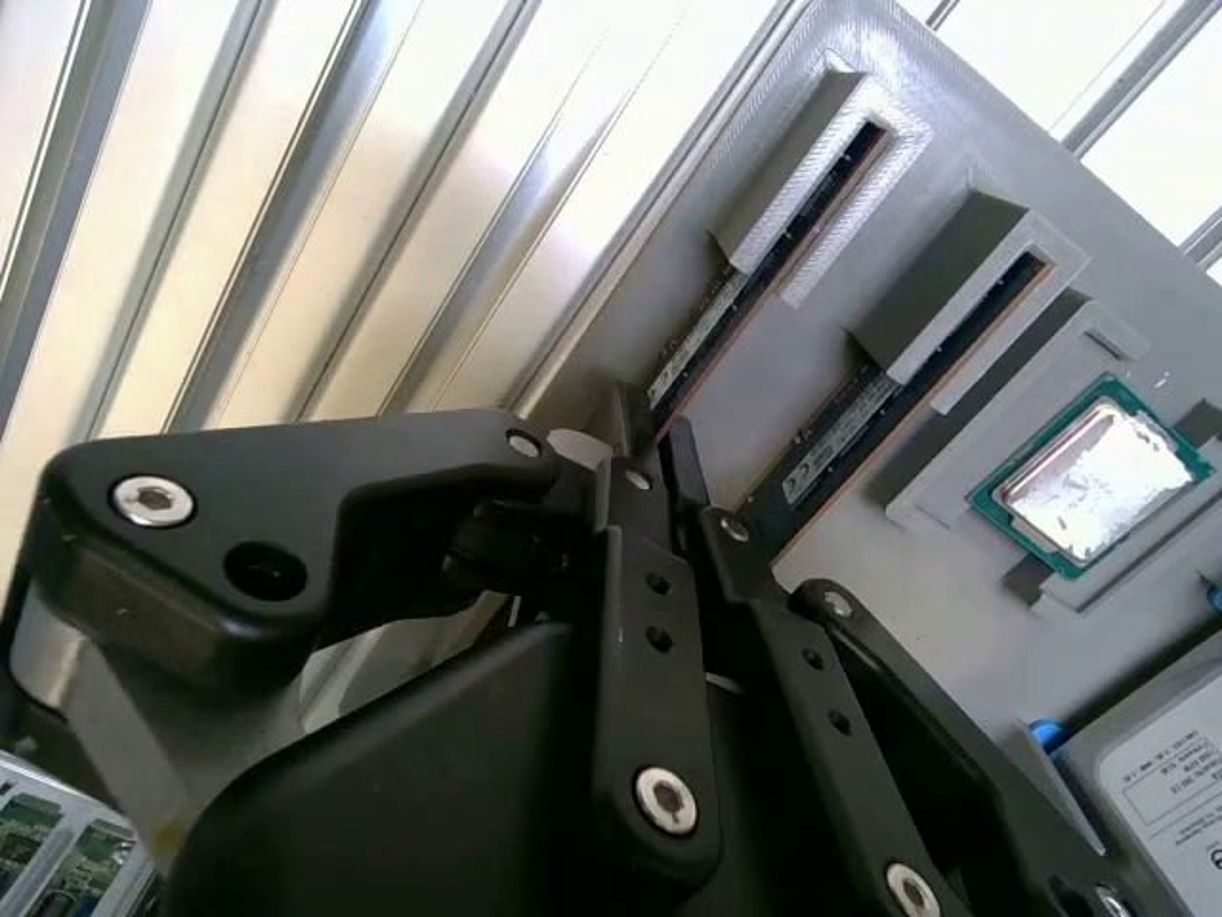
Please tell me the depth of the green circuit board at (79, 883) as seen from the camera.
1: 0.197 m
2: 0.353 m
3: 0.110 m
1
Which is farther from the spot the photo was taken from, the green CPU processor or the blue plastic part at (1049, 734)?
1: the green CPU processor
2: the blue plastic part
2
